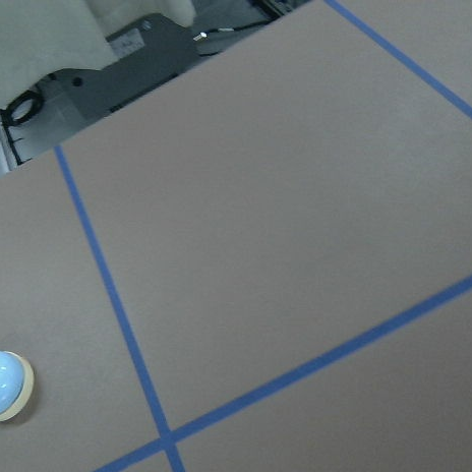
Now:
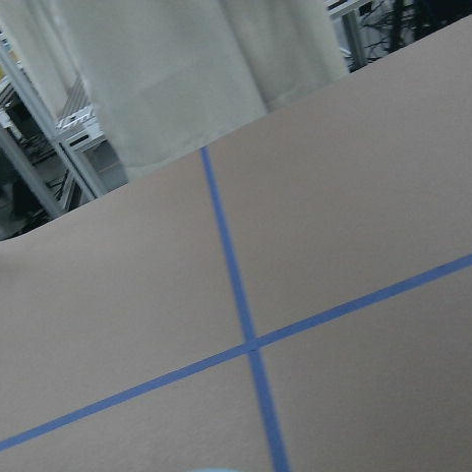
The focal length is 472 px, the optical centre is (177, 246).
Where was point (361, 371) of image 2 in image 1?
out of view
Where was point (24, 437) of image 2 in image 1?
out of view
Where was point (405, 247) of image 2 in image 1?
[395, 357]
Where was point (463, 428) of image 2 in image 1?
out of view
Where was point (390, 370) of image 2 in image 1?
out of view
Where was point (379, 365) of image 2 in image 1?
out of view
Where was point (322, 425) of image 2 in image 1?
out of view
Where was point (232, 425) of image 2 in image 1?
out of view
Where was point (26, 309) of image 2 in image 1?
out of view
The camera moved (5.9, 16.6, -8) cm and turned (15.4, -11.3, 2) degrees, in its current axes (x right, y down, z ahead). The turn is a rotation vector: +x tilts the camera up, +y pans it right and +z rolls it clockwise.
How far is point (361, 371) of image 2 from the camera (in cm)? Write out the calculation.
Match in image 1: out of view, so can't triangulate
Depth ~ 30.7 cm
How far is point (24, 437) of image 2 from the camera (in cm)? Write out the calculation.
Match in image 1: out of view, so can't triangulate
Depth ~ 41.3 cm
